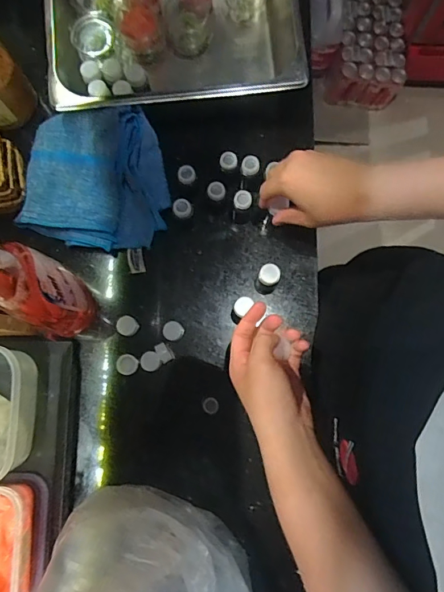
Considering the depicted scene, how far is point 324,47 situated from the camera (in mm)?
1429

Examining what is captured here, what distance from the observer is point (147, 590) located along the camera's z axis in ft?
1.28

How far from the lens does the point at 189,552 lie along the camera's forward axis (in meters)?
0.42

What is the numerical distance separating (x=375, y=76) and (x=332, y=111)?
0.17m

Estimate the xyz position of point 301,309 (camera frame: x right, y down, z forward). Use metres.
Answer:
(0.107, 0.019, 0.580)

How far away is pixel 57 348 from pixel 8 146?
272 millimetres

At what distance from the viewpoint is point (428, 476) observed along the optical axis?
26.6cm

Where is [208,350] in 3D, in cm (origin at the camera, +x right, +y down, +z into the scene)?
(-1.8, 7.2, 56.9)

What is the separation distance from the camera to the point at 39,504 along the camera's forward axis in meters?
0.54

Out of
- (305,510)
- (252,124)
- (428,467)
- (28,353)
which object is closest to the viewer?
(428,467)

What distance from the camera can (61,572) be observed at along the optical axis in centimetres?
39.8

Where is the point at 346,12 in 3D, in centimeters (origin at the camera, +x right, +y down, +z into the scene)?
(41.9, -95.0, 144.8)

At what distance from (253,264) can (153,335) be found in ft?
0.54

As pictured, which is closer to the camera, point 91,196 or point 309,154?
point 309,154

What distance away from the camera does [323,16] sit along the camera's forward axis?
1.38m

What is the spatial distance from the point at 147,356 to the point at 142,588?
0.25 metres

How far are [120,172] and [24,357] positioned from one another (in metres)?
0.27

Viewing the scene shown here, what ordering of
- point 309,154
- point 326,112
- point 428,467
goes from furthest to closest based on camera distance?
point 326,112, point 309,154, point 428,467

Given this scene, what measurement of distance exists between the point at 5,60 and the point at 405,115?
145.3cm

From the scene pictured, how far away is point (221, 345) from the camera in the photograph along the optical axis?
1.872 ft

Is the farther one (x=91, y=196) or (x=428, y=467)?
(x=91, y=196)

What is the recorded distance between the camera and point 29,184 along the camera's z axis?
0.58 m

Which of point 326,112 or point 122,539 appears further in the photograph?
point 326,112
